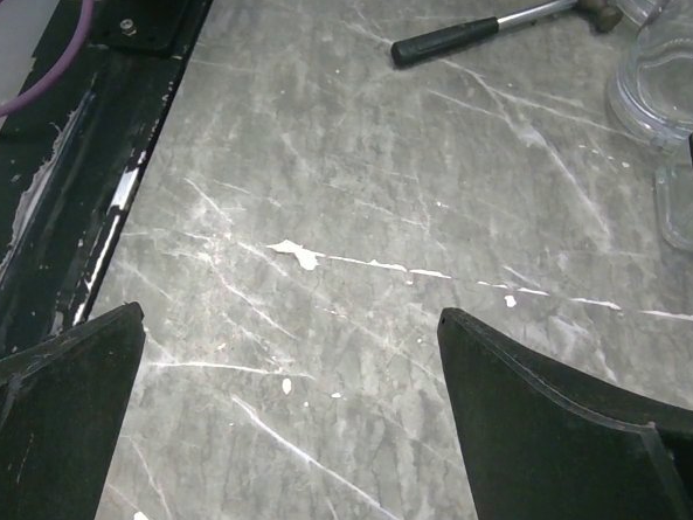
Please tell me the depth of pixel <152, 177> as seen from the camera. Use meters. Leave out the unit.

0.349

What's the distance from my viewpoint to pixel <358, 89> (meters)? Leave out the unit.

0.376

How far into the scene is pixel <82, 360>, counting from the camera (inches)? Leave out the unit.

4.2

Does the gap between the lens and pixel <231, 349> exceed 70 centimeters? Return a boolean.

false

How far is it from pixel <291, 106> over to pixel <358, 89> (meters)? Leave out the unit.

0.051

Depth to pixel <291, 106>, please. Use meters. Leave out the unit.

0.370

